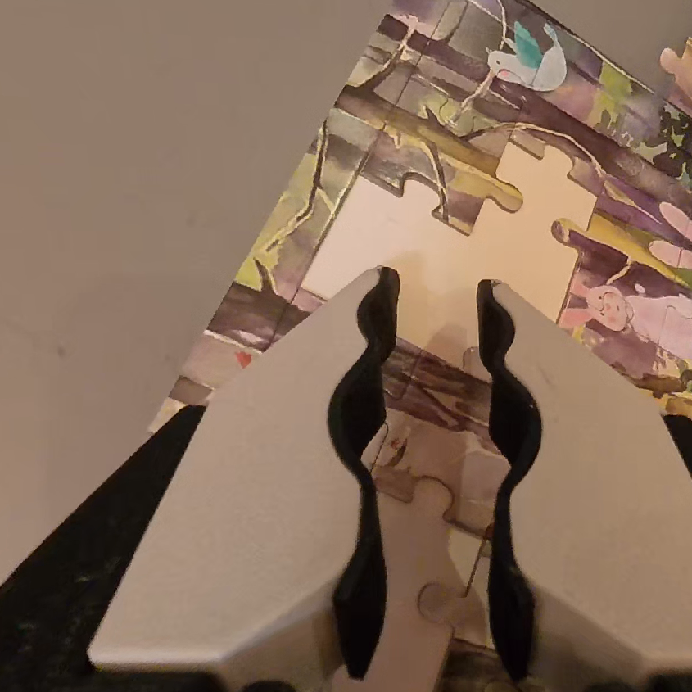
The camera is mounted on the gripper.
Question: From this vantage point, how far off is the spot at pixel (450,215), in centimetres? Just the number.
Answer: 16.8

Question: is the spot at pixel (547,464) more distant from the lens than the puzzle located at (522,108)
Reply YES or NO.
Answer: NO

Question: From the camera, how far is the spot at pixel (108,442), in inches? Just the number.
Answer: 5.4

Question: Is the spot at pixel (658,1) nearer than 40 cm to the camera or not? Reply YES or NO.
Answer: YES

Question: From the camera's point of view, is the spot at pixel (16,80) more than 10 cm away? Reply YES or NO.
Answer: YES

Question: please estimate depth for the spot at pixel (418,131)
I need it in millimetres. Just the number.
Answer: 173

